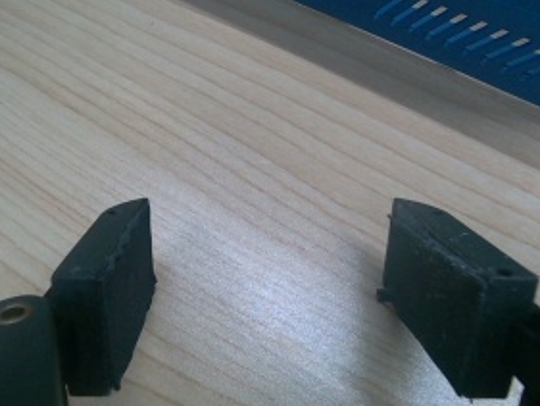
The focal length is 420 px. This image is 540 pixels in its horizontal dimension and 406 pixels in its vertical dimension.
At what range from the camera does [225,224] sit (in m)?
0.119

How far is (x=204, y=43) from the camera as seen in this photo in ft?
0.507

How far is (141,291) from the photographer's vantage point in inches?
3.25

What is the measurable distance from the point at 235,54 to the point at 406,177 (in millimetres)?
75

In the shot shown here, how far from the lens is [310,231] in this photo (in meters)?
0.119

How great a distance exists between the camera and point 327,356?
0.338ft

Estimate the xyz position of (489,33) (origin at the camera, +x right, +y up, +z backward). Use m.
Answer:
(0.068, 0.053, -0.137)

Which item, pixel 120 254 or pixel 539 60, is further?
pixel 539 60

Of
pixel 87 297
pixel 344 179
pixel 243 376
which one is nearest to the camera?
pixel 87 297

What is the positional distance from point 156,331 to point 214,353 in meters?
0.016

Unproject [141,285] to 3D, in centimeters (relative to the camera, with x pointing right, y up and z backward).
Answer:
(-2.6, -1.7, -8.2)

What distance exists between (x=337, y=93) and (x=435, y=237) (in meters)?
0.080

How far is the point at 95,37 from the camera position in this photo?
0.503ft

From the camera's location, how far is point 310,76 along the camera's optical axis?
0.149 m

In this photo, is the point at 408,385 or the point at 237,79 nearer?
the point at 408,385

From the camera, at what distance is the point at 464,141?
138 millimetres

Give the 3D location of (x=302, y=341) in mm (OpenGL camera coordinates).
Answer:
(8, -34, -104)

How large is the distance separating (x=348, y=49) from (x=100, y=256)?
0.125 meters

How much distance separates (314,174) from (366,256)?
2.9 centimetres

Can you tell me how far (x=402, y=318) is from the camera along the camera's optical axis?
0.336ft

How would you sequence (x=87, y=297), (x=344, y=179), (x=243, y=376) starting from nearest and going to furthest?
(x=87, y=297), (x=243, y=376), (x=344, y=179)

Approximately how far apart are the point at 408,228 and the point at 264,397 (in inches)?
2.01

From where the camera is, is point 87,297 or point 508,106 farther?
point 508,106
